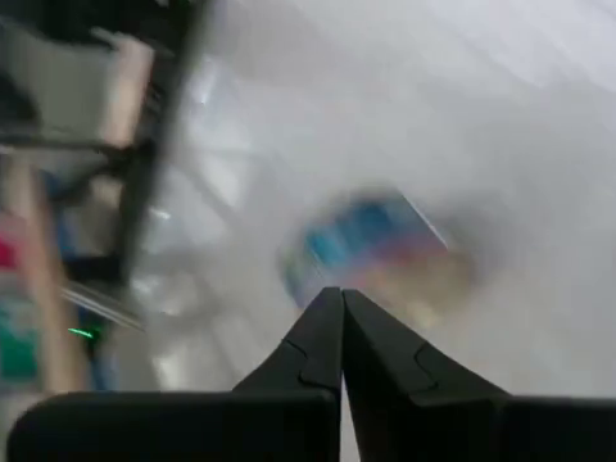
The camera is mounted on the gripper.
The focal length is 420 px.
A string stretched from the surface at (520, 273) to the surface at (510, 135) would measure 6 cm.
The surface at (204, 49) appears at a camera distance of 42 cm.
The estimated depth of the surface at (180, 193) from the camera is 49 cm.
